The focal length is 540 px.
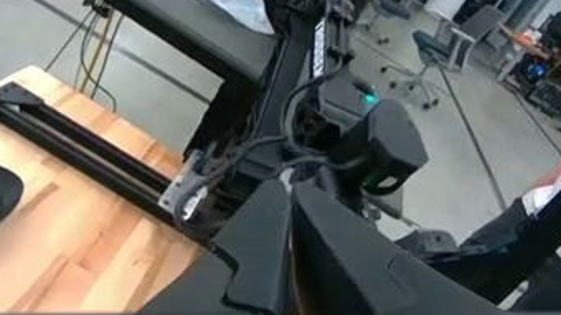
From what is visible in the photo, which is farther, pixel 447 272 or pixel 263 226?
pixel 447 272

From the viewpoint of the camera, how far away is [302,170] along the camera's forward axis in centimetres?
57.6

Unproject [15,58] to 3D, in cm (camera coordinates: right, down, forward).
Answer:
(-121.6, -45.2, 233.3)

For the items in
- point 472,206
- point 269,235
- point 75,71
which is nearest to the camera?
point 269,235

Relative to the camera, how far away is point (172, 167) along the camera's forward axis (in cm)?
87.9

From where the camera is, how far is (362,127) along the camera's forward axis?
1.658 feet

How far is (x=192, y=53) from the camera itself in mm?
1015

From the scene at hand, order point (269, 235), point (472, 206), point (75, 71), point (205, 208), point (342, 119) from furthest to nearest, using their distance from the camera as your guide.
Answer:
point (472, 206) → point (75, 71) → point (205, 208) → point (342, 119) → point (269, 235)

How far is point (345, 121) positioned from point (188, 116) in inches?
84.47

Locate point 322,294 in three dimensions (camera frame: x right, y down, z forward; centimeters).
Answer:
(0.6, 2.0, 8.2)

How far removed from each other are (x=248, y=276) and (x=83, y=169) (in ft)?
2.469

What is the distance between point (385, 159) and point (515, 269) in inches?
13.75

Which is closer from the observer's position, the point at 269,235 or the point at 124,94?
the point at 269,235

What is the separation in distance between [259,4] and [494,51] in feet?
15.059

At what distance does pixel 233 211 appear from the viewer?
2.458 feet

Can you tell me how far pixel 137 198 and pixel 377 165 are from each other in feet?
1.344

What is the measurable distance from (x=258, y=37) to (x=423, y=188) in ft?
7.989

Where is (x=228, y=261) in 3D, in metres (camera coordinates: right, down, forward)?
(-0.007, 0.014, 0.071)

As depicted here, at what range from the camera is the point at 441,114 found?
4701 millimetres

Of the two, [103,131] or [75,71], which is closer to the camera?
[103,131]

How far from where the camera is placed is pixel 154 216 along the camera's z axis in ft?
2.546

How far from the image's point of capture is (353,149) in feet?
1.677

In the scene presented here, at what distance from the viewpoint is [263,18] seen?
47.30 inches
